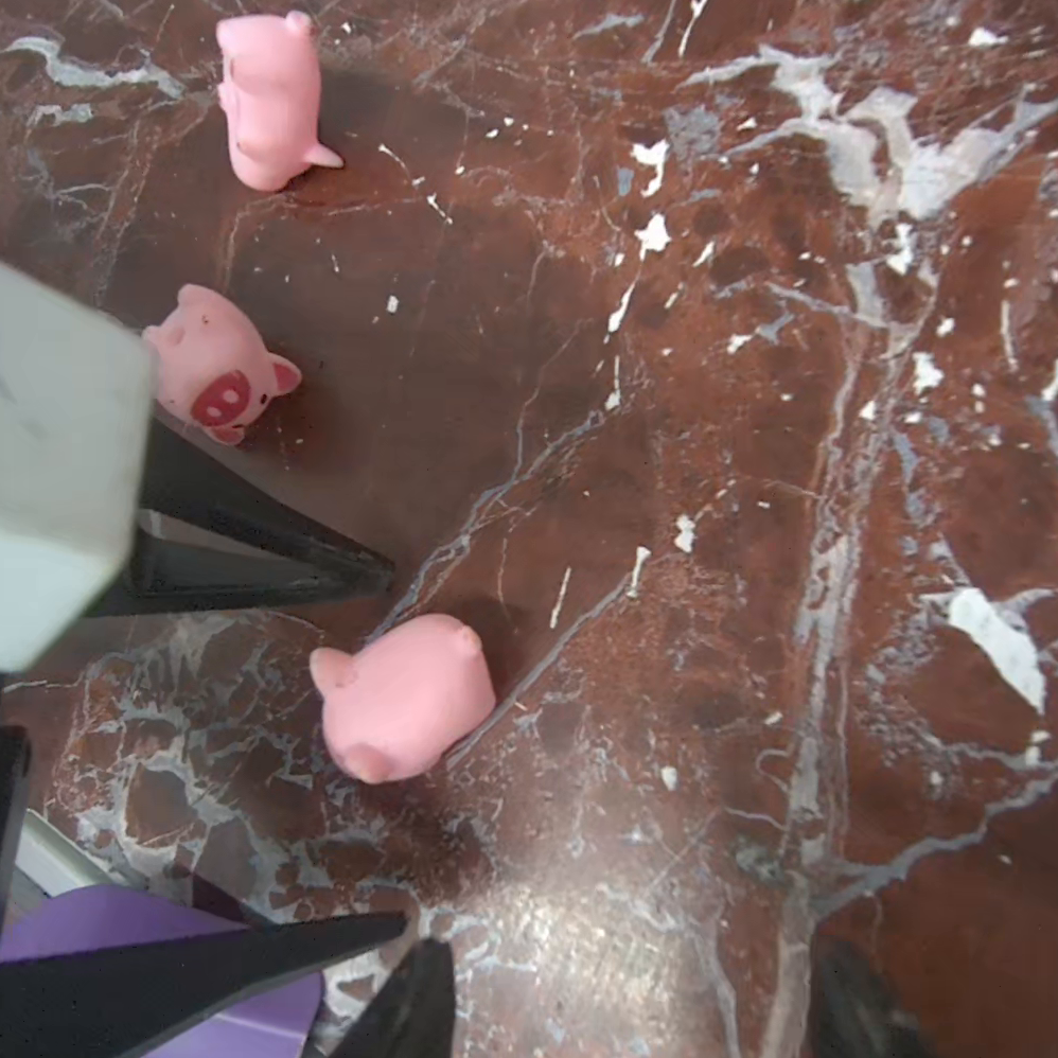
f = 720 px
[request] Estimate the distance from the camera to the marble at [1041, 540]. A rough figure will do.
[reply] 0.16 m.
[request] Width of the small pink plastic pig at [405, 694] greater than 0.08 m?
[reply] No.
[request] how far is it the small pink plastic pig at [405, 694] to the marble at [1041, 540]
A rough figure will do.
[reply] 0.15 m.
